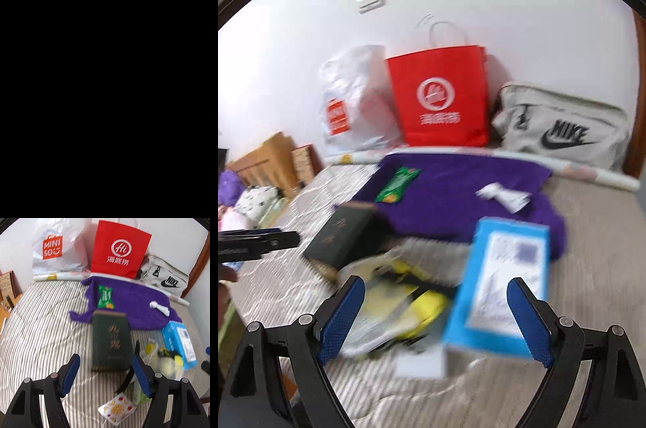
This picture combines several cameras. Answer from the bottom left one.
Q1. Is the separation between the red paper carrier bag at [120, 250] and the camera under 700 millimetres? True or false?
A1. true

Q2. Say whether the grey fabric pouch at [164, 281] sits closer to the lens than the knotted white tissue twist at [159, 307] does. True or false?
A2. false

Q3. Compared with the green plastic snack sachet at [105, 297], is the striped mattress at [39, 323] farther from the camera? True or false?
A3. false

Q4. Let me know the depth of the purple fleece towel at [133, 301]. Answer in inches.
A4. roughly 13.9 inches

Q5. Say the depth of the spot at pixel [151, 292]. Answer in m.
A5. roughly 0.400 metres

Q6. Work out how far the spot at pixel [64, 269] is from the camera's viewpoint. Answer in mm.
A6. roughly 337 millimetres

